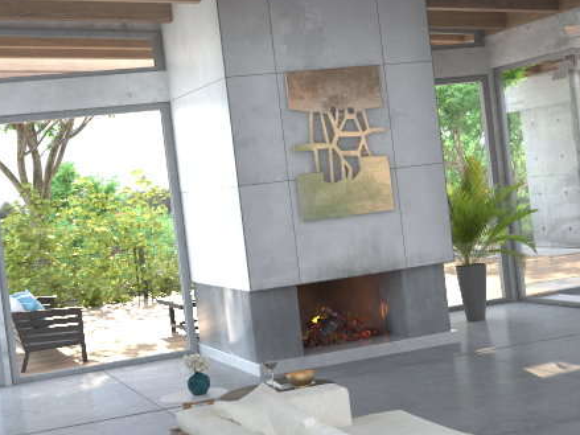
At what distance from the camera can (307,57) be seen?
10627mm

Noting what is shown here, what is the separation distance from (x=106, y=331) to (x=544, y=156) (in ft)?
16.7

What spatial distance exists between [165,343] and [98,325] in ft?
2.41

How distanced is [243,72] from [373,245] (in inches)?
78.3

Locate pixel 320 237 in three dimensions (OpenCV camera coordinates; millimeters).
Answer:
(278, 180, 10651)

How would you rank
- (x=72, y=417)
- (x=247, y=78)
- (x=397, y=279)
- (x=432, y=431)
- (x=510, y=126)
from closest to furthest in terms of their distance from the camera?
(x=432, y=431) < (x=72, y=417) < (x=247, y=78) < (x=397, y=279) < (x=510, y=126)

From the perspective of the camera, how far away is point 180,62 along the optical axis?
38.6 ft

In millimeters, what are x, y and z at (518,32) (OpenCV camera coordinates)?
(2524, -2042, 12854)

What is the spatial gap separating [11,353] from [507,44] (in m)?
6.34

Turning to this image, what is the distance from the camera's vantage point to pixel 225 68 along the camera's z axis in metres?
10.4

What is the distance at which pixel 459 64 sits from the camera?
44.2ft

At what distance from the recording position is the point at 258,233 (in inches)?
412

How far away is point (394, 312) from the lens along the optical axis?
11.3 m

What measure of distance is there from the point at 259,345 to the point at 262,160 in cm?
167

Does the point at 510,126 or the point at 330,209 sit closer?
the point at 330,209

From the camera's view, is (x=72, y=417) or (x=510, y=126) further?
(x=510, y=126)

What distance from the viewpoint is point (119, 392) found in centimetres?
1057

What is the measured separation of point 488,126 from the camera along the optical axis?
13608mm

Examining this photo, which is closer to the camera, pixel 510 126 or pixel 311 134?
pixel 311 134

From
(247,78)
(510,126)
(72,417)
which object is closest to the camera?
(72,417)

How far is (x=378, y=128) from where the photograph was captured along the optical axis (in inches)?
426

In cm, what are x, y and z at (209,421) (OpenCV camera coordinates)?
(-42, 105, 609)

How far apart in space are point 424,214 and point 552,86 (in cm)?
255
